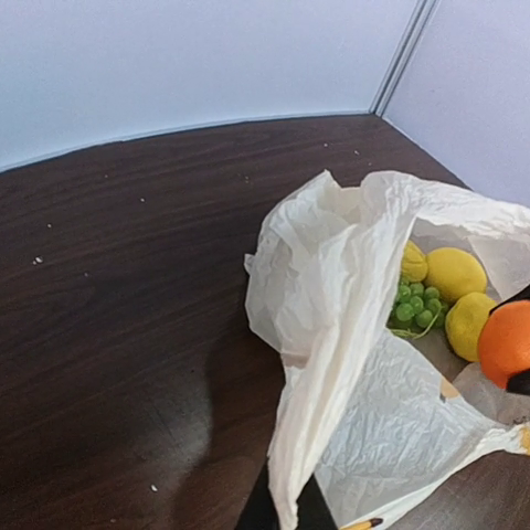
Input: From the camera's viewpoint, on which side of the round orange toy fruit at 522,337 is the lemon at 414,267 not located: left or right?
Output: Right.
Input: Would the round orange toy fruit at 522,337 have to move rightward in the image to sit directly above or below the lemon?
Output: No.
Input: If this photo were mirrored horizontally, on which side of the yellow fruit at 466,319 would the gripper appear, left or right?
Output: Right.
